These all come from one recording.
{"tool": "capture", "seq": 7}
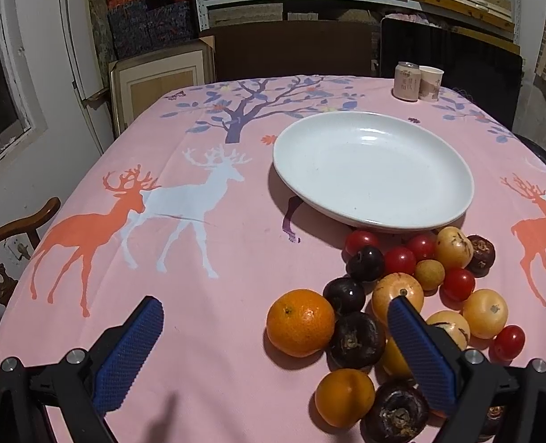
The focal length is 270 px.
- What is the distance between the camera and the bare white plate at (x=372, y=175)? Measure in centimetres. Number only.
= 32.7
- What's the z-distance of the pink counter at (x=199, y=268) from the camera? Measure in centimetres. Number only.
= 24.3
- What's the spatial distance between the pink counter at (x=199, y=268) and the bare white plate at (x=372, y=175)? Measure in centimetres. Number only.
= 23.5
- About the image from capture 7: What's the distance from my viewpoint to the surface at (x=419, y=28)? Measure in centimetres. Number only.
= 97.6
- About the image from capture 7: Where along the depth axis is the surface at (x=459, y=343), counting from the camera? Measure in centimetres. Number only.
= 14.6
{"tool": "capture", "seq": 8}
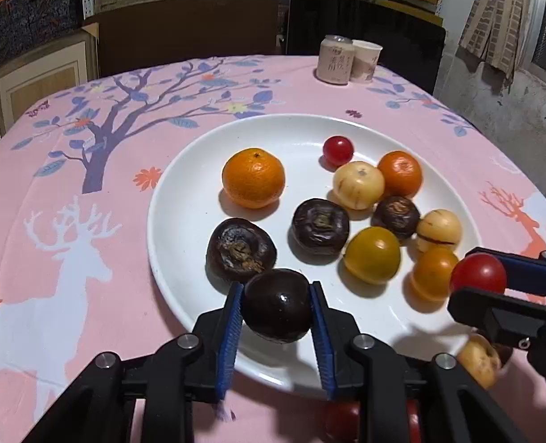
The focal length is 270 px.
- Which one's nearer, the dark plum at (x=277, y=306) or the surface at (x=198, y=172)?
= dark plum at (x=277, y=306)
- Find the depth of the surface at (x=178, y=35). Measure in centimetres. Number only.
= 95.2
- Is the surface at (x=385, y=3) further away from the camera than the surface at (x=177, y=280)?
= Yes
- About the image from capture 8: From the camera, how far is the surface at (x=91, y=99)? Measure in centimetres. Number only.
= 36.5
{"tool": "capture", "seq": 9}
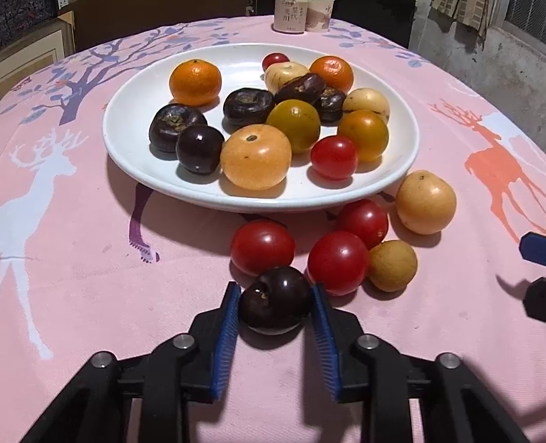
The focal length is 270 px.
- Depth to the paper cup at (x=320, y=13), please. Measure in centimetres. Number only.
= 44.4
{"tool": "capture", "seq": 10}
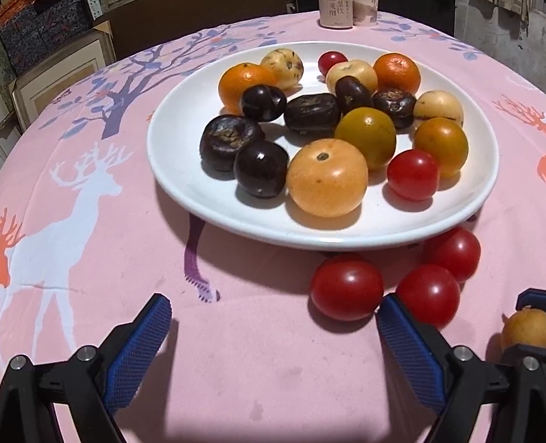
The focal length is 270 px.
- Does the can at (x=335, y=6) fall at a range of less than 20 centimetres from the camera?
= No
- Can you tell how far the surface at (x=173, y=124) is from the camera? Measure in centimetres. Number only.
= 18.9
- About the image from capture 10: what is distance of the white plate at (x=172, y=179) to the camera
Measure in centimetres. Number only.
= 13.9
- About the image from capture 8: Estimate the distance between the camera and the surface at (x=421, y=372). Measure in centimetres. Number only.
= 6.5
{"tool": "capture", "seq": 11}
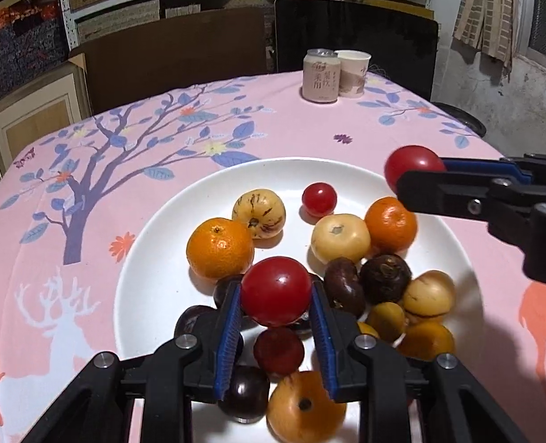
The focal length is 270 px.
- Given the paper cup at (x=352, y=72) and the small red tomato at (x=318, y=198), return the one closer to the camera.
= small red tomato
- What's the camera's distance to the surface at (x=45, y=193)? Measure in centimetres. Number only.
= 28.2
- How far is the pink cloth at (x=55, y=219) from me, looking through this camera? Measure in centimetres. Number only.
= 25.0
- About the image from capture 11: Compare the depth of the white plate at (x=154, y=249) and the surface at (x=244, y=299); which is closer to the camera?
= surface at (x=244, y=299)
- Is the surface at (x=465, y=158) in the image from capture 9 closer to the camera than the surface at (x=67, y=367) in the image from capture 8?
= No
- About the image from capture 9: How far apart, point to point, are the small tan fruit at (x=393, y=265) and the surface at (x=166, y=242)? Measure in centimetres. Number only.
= 12.3
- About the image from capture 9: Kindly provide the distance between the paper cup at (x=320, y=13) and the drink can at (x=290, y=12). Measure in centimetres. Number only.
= 7.5
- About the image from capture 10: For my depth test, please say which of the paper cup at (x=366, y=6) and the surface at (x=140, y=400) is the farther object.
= paper cup at (x=366, y=6)
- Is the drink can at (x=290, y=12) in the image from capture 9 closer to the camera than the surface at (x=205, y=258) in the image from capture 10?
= No
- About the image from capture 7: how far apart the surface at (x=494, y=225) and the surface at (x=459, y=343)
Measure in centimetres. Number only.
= 19.8
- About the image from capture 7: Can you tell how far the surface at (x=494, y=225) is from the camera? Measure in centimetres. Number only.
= 25.7
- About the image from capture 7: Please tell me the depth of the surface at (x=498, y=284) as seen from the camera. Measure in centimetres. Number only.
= 20.0
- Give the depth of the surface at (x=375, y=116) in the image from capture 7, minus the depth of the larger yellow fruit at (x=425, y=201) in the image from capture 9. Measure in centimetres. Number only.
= 25.4
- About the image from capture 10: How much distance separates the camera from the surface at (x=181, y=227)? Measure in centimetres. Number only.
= 16.1
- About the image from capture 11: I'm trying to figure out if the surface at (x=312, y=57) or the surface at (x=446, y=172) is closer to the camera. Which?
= surface at (x=446, y=172)
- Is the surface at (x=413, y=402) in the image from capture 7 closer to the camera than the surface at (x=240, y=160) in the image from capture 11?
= Yes
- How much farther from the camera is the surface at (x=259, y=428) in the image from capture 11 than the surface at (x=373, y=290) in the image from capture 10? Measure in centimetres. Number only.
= 2.2
